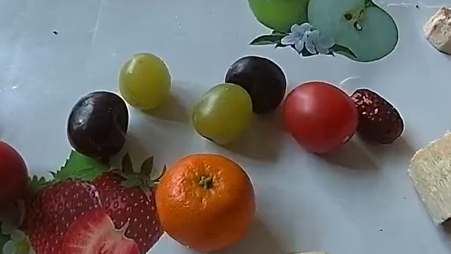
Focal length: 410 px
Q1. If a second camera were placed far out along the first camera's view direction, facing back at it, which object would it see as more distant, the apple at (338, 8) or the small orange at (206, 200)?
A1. the small orange

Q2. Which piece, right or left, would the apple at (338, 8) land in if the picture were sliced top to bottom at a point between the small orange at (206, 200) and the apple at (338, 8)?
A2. right

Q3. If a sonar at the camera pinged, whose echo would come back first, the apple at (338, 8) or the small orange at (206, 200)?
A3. the small orange

